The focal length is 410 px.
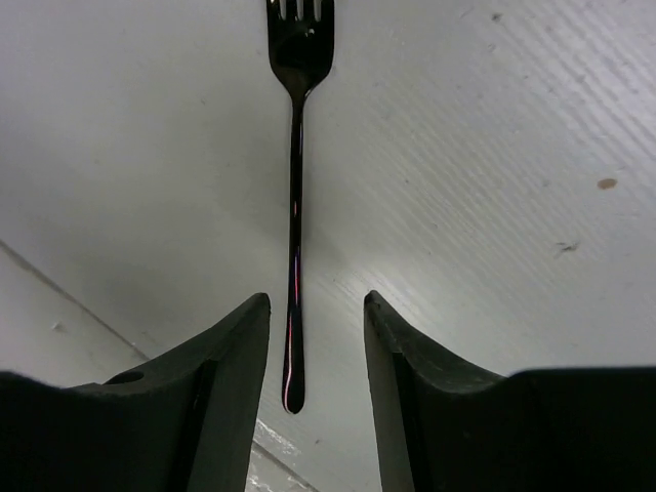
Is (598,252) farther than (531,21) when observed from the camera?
Yes

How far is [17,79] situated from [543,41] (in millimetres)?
193

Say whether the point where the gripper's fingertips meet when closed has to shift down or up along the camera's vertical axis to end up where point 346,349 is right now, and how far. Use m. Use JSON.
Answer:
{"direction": "down", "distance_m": 0.026}

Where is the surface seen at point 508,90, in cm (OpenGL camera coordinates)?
(6.0, 5.3, -13.5)

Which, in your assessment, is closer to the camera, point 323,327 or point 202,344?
point 202,344

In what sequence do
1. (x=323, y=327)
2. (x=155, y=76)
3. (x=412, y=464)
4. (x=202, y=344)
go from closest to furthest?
(x=412, y=464) < (x=202, y=344) < (x=155, y=76) < (x=323, y=327)

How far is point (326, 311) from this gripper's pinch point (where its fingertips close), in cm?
3.1

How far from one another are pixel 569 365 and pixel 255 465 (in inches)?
6.64

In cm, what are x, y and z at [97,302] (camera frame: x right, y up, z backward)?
(-11.3, -2.6, -19.5)

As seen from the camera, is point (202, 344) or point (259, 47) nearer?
point (202, 344)

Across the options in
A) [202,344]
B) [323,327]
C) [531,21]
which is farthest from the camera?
[323,327]

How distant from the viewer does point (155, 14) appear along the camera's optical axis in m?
0.141

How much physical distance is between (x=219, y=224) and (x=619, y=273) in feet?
0.521

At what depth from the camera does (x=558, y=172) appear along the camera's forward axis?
0.467 feet

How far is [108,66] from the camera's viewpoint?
0.493 feet

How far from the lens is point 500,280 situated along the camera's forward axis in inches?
6.36

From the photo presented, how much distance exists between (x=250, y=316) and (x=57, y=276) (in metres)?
0.132

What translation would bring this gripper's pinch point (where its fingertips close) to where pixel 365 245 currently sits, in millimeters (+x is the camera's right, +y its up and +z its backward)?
(20, 21, -15)

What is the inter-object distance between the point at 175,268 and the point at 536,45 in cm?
16.3

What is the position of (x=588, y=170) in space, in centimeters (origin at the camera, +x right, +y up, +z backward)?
(9.1, 2.7, -14.1)

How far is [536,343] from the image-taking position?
0.170m

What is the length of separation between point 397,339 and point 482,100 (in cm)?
9.0

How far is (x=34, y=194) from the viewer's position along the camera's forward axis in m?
0.177

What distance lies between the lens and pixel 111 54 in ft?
0.487

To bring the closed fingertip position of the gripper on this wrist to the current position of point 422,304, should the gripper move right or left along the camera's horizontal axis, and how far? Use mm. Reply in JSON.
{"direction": "right", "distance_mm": 44}

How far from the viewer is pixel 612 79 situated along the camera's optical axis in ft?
0.423

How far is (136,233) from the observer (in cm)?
17.7
